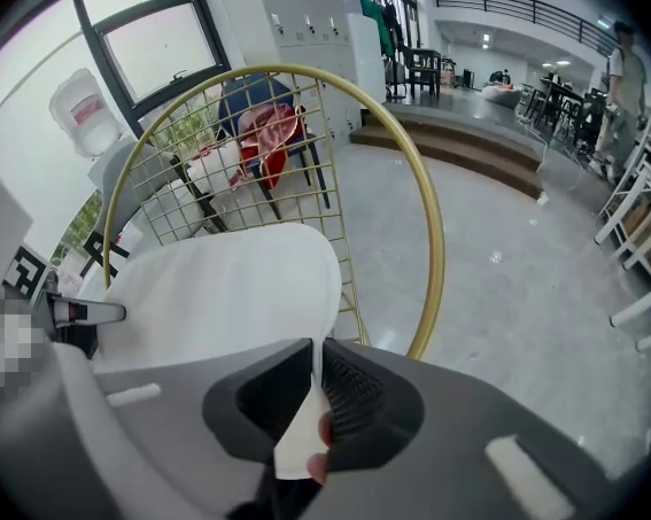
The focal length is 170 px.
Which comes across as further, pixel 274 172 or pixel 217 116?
pixel 217 116

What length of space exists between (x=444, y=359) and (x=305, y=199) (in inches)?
45.03

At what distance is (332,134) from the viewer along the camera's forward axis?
4.438 feet

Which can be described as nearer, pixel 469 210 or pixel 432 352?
pixel 432 352

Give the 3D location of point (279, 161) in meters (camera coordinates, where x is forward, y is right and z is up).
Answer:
(0.717, -0.209, 0.455)

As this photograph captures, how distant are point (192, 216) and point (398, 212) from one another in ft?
3.153

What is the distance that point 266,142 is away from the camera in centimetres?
69.9

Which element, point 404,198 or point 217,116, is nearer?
point 404,198

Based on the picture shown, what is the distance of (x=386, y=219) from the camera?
89.7cm

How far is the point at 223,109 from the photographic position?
0.671 m

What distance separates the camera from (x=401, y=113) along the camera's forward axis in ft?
4.840

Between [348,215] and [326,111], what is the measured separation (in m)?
1.000

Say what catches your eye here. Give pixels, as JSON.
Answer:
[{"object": "hoop", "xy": [433, 222]}, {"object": "cushion", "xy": [222, 290]}]

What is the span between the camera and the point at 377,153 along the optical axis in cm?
135.5

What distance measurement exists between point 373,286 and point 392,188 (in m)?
0.700

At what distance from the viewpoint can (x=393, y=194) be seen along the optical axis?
1005mm

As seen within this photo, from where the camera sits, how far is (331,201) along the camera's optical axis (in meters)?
1.072

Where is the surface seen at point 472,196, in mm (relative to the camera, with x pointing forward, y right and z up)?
(880, 935, 395)
